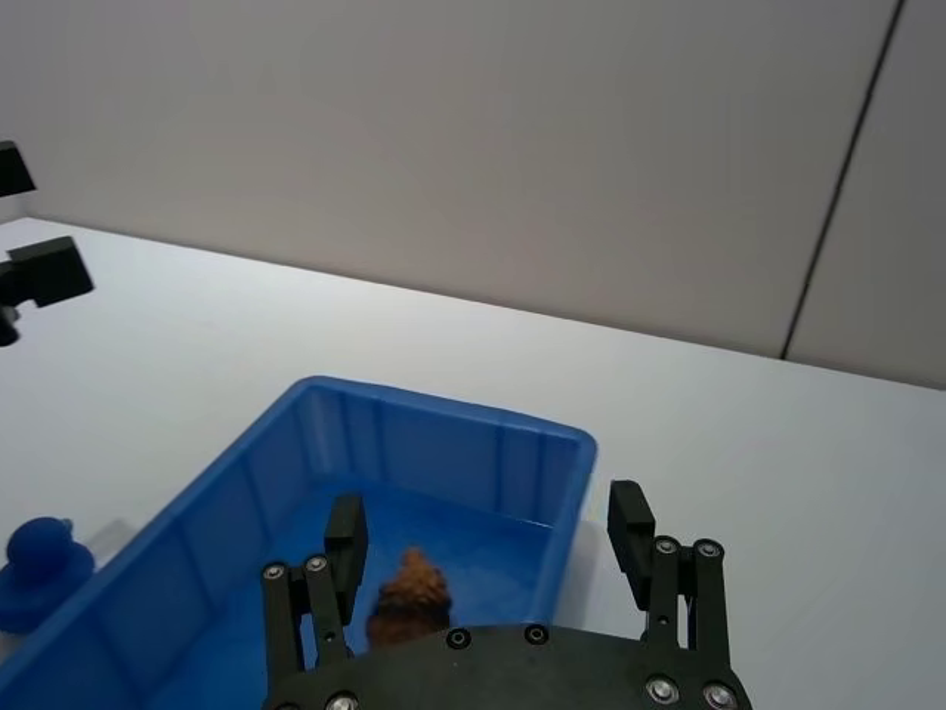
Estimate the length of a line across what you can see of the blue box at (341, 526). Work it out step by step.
True size: about 23.5 cm
Edge pixels: (58, 611), (595, 450)
Size in pixels = sqrt((595 - 58)^2 + (611 - 450)^2) = 561 px
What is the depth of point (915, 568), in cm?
31.6
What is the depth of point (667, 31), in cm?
41.0
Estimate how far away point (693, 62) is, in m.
0.413
